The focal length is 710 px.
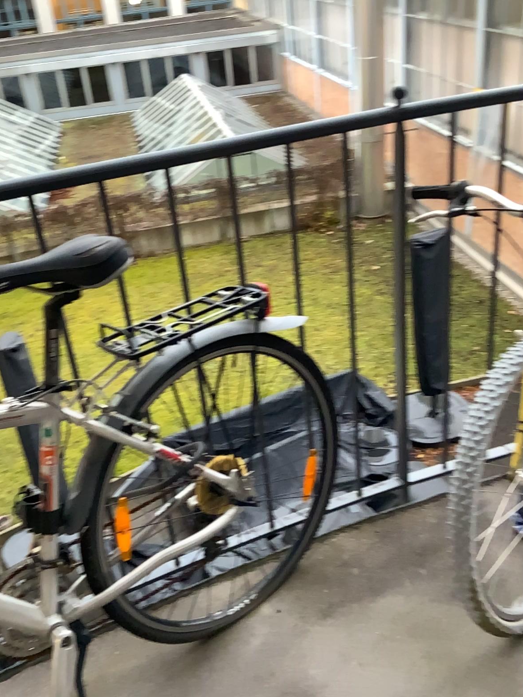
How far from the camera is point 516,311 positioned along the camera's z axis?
1.69 meters

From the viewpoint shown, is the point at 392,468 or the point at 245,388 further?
the point at 392,468

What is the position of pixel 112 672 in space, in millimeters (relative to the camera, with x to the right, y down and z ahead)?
(-318, 688, 1513)

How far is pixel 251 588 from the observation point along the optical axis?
167 cm

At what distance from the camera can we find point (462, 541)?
4.78 ft

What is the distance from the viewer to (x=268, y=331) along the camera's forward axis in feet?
4.89

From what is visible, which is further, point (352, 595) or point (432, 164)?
point (352, 595)

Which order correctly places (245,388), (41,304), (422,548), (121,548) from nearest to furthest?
1. (41,304)
2. (121,548)
3. (245,388)
4. (422,548)

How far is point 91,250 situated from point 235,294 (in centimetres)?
35

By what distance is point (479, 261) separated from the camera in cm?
172

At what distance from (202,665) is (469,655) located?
559mm

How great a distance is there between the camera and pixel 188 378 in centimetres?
140

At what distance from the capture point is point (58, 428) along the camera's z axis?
48.4 inches

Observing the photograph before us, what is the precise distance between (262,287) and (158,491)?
48 cm

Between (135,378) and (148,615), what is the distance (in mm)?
560

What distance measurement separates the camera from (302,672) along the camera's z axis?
1.48 m

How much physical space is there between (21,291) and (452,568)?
1153 mm

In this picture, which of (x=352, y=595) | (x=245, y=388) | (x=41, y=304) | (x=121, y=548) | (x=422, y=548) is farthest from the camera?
(x=422, y=548)

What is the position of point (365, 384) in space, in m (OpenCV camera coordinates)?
(0.26, 0.09, 1.76)

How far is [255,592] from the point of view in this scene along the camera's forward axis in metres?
1.66

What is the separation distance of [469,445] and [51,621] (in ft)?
2.81

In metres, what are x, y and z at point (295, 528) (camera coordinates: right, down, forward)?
(0.08, 0.45, 1.77)

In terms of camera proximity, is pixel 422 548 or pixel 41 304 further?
pixel 422 548
